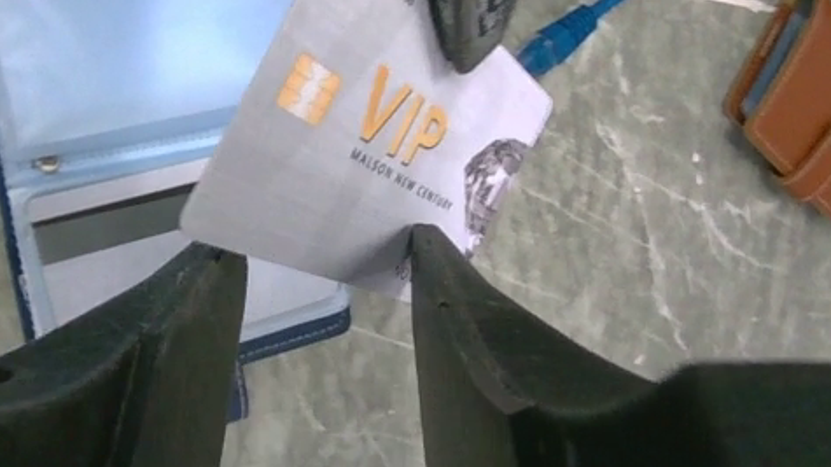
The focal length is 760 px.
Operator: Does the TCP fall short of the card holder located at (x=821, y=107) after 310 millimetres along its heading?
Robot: no
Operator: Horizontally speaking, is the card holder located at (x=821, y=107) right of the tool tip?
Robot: yes
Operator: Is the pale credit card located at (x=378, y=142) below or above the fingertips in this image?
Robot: above
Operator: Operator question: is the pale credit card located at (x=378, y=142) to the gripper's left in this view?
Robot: no
